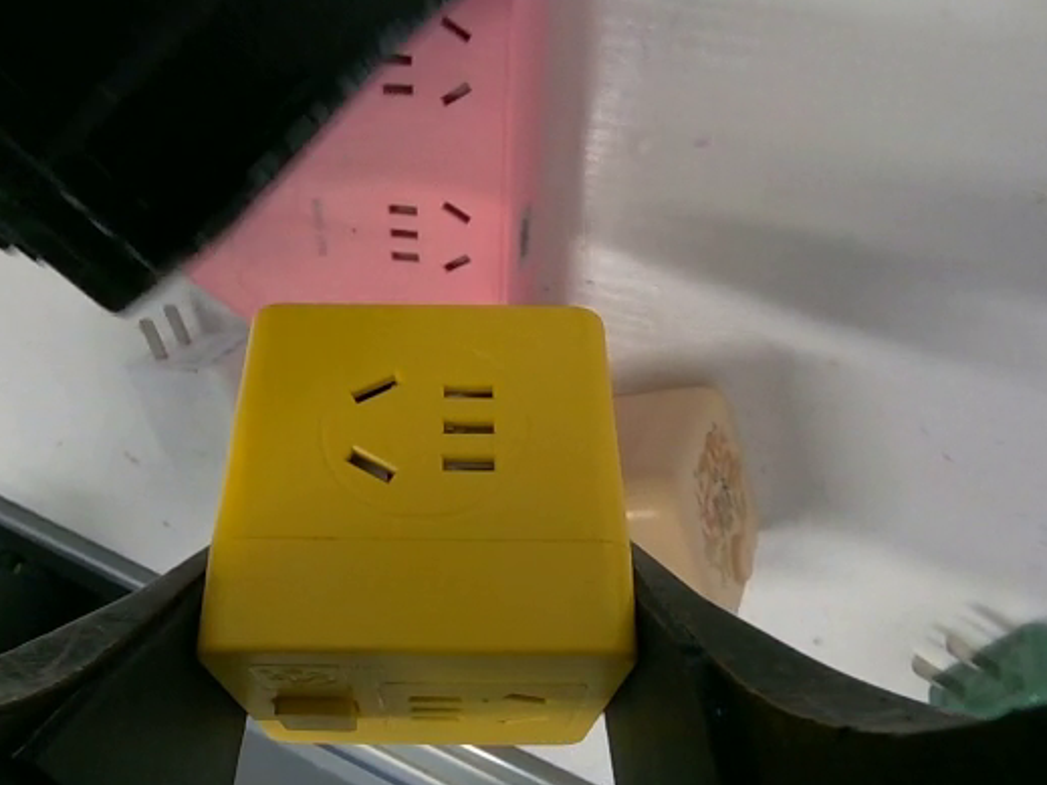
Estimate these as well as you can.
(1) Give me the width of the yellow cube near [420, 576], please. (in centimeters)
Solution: 5.6 centimetres
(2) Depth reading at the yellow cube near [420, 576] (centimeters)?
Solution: 10.5 centimetres
